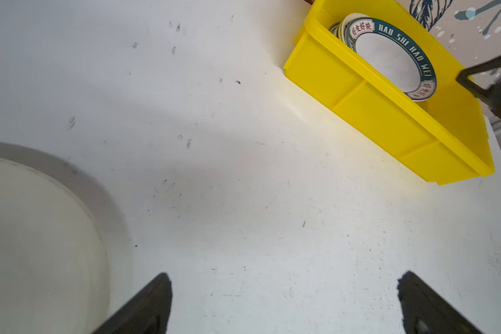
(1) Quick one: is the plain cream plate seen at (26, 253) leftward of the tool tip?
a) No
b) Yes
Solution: b
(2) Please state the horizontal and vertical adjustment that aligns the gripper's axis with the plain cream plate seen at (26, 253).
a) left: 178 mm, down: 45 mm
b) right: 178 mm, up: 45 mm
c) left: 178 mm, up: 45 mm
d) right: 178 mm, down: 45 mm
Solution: a
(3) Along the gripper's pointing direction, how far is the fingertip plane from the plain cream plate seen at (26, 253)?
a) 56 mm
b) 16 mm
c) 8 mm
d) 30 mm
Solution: a
